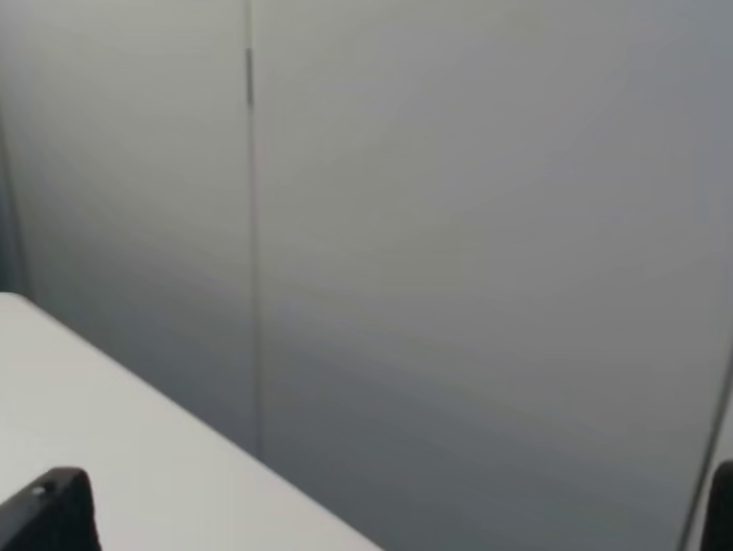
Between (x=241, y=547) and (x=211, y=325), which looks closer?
(x=241, y=547)

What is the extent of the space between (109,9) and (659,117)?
1.658 feet

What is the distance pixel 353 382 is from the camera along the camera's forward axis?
2.095ft

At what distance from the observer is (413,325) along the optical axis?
574mm

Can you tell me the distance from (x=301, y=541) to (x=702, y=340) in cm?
26.9

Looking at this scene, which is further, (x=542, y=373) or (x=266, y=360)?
(x=266, y=360)

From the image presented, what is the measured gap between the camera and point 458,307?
0.539 meters

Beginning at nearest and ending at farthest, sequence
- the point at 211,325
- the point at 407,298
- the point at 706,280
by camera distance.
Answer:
the point at 706,280 < the point at 407,298 < the point at 211,325

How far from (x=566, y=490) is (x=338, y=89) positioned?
31.8cm

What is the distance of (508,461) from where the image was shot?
552 mm

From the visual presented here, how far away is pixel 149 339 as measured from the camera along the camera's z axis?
2.807ft

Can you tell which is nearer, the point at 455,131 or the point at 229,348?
the point at 455,131

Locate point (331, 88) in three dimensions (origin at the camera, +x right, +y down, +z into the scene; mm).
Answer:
(-25, -133, 557)

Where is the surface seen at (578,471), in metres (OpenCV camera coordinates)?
(0.140, 0.129, 0.513)

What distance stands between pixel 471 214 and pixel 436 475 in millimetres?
219

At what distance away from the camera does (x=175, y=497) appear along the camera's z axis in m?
0.521

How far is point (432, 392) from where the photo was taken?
58.2 centimetres

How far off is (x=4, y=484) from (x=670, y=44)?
19.24 inches

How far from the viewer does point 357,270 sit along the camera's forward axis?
596mm

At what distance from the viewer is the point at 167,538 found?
19.30 inches

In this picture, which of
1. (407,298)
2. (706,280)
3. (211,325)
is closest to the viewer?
(706,280)

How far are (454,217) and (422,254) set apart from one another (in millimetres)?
42

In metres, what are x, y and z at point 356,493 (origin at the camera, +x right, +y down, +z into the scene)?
(-0.009, 0.192, 0.683)
